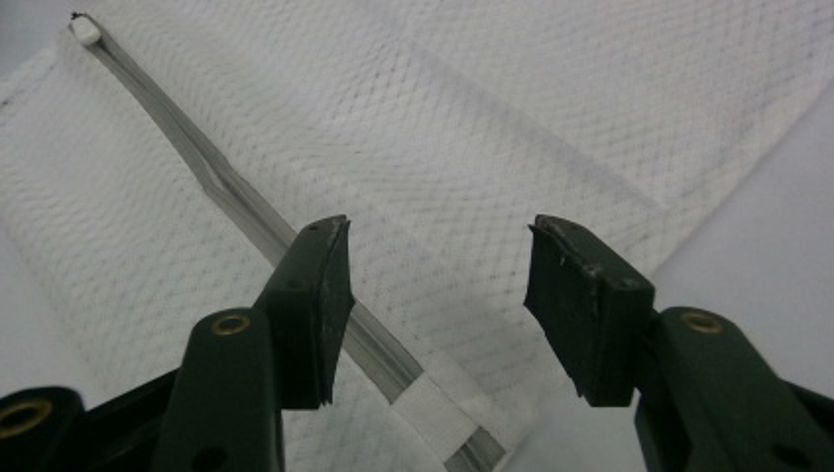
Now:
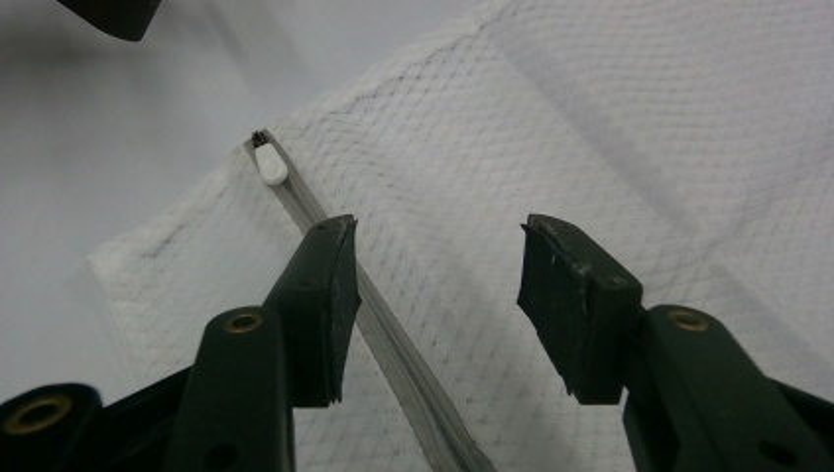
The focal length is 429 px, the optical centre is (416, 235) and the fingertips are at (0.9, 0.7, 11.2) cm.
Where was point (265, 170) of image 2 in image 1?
[80, 33]
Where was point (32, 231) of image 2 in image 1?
out of view
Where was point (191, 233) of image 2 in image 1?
[27, 97]
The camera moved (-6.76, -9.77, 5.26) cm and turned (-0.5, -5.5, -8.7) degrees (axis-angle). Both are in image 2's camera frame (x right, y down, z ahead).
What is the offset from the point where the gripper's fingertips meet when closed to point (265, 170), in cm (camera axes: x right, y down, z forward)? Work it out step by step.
In image 1: (80, 33)
Lens distortion: small
Without the rotation = (80, 33) rotated by (0.5, 5.5, 8.7) degrees = (172, -1)
Parallax in y = -1 - 170 = -171 px
Pixels from centre = -1 - 235 = -236 px
Depth = (focal length * move down - pixels from centre * move ahead) / parallax = (429 * (-9.77) - (-236) * 5.26) / (-171) = (-4191.33 - (-1241.36)) / (-171) = -2949.97 / (-171) = 17.3 cm
Right of the camera = (x - centre x) * depth / focal length = (265 - 416) * 17.3 / 429 = -6.1 cm
Down from the camera = (y - centre y) * depth / focal length = (170 - 235) * 17.3 / 429 = -2.6 cm
Offset = (right, down, depth) - fingertips = (-6.1, -2.6, 17.3) - (0.9, 0.7, 11.2) = (-7.0, -3.3, 6.1) cm
Between the fingers? no
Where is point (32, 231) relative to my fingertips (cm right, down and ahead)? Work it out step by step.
In image 1: out of view, so can't triangulate
Depth ≈ 18.5 cm
Right of the camera = (x - centre x) * depth / focal length = (32 - 416) * 18.5 / 429 = -16.6 cm
Down from the camera = (y - centre y) * depth / focal length = (231 - 235) * 18.5 / 429 = -0.2 cm
Offset = (right, down, depth) - fingertips = (-16.6, -0.2, 18.5) - (0.9, 0.7, 11.2) = (-17.5, -0.9, 7.3) cm
Between the fingers? no
